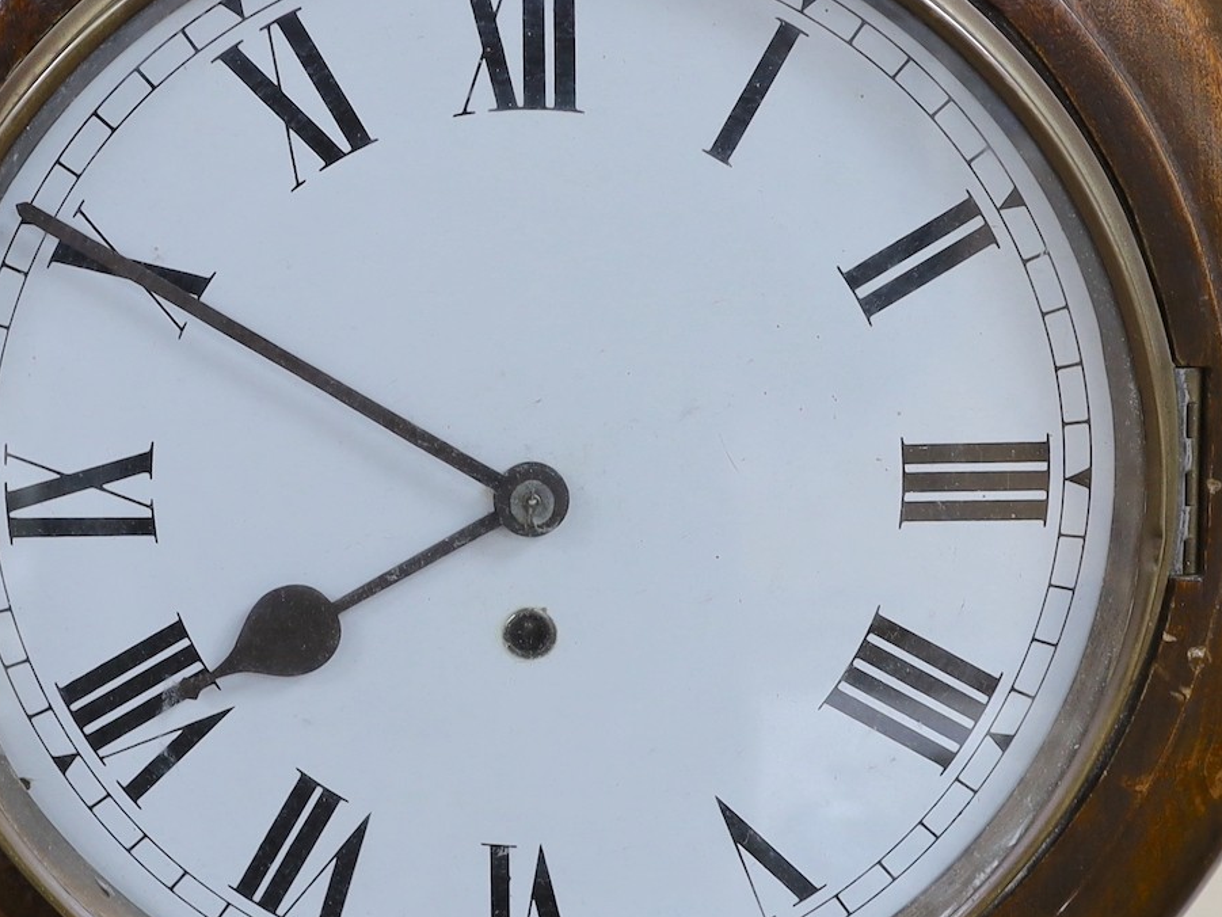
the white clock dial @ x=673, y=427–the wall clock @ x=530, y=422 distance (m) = 0.035
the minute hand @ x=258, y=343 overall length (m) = 0.134
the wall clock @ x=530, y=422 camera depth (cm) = 52.8
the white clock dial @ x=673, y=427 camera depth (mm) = 525
